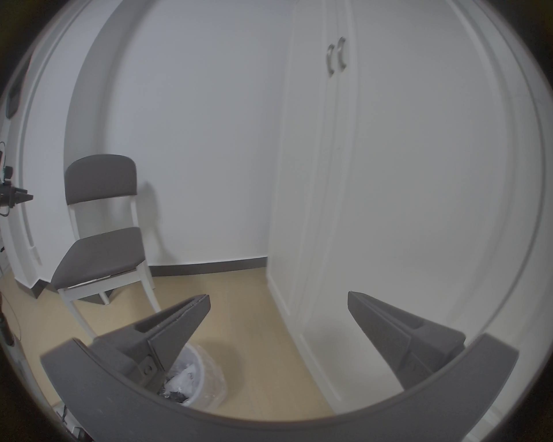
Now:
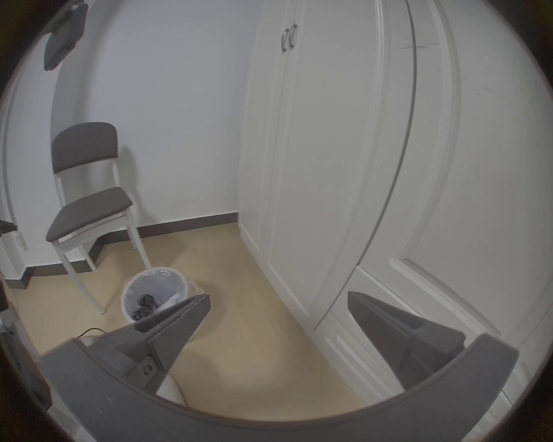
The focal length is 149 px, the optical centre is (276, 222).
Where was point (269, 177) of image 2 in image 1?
[310, 242]
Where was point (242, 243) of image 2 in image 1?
[269, 295]
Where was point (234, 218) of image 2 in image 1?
[263, 263]
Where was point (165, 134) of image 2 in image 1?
[190, 171]
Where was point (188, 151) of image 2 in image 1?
[215, 191]
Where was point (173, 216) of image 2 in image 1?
[195, 258]
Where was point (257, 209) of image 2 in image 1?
[291, 272]
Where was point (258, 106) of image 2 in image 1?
[296, 146]
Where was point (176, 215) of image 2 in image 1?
[199, 256]
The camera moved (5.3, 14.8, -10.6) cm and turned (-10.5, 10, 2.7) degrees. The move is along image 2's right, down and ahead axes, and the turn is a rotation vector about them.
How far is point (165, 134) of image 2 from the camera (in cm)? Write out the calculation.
In image 1: (190, 171)
Lens distortion: too large to triangulate
Depth by eye ~ 68.4 cm
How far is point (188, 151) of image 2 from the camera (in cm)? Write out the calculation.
In image 1: (215, 191)
Lens distortion: too large to triangulate
Depth by eye ~ 81.1 cm
